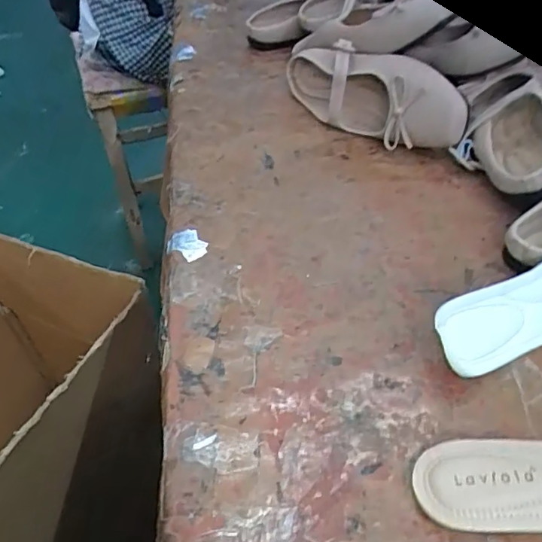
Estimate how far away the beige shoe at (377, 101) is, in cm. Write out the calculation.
Opposite edges: (290, 58), (464, 131)
True size across the line of sight: about 20.8 cm
Size in pixels = sqrt((464 - 290)^2 + (131 - 58)^2) = 189 px
Focal length: about 540 px
Distance = focal length * true size / size in pixels = 540 * 20.8 / 189 = 59.4 cm
